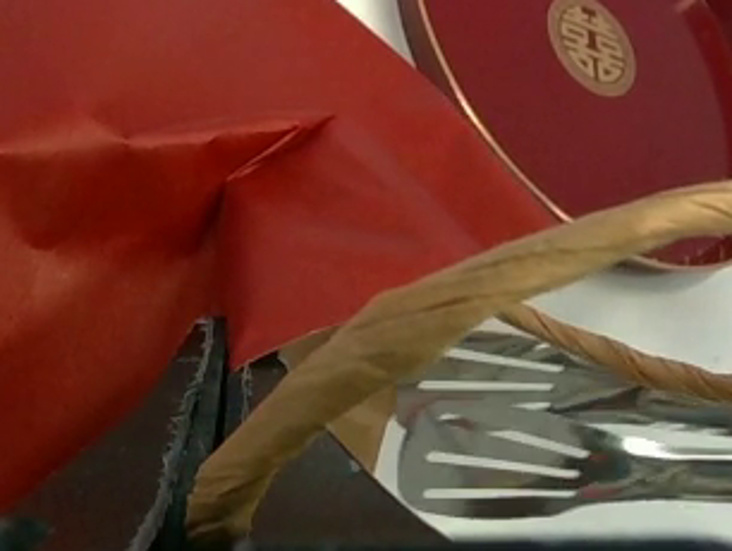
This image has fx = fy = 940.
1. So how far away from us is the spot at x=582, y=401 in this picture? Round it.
29 cm
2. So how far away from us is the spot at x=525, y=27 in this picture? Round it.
54 cm
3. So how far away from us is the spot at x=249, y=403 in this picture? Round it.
11 cm
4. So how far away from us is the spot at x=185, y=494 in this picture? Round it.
8 cm
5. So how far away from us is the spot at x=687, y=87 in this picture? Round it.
61 cm
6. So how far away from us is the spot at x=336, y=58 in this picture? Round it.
27 cm
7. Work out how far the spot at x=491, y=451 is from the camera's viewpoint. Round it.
29 cm
